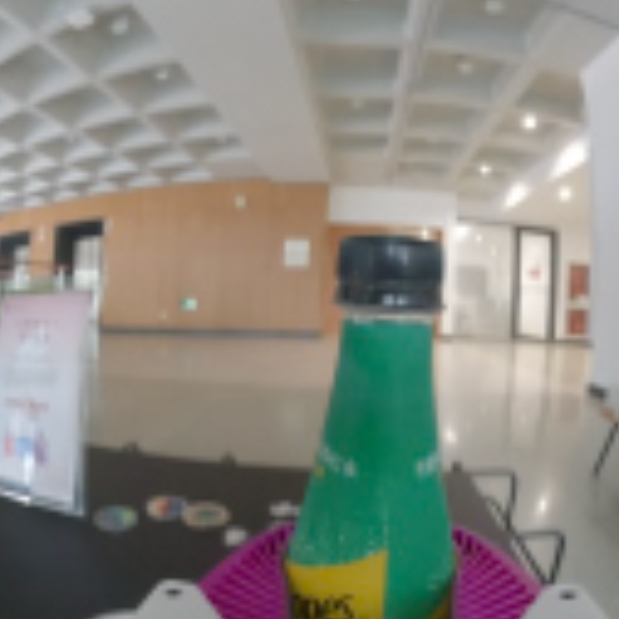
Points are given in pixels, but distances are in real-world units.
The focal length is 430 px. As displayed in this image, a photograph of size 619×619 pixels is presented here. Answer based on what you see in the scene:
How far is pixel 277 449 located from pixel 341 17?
3460mm

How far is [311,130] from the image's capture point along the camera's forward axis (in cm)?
514.3

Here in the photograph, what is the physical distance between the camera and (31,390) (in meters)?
0.53

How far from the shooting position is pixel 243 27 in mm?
2868

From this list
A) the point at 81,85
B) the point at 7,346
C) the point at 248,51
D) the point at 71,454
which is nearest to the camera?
the point at 71,454

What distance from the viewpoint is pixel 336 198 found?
7738 millimetres

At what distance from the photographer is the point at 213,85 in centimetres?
389.4

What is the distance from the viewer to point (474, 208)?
7.26 m

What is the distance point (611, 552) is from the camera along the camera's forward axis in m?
0.84

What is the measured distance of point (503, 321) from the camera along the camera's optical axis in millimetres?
7128

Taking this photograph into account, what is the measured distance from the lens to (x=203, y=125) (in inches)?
217.50

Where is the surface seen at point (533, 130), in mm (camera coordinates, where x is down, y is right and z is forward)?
(-2465, 2817, 4755)

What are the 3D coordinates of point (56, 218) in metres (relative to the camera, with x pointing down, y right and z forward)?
(-2.132, -5.644, 8.109)

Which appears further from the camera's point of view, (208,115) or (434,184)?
(434,184)

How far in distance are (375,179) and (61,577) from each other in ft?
25.02

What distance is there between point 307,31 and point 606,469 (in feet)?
12.50

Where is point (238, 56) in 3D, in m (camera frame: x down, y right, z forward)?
(-2.286, -0.712, 3.340)

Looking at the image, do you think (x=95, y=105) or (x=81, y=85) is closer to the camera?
(x=81, y=85)

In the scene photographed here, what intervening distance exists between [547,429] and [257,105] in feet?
13.92

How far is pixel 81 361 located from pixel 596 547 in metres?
1.34

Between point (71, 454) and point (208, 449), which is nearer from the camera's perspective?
point (71, 454)

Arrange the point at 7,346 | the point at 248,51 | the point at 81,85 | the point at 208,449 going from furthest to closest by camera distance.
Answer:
the point at 81,85 > the point at 248,51 > the point at 208,449 > the point at 7,346

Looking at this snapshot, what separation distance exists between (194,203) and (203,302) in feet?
6.20
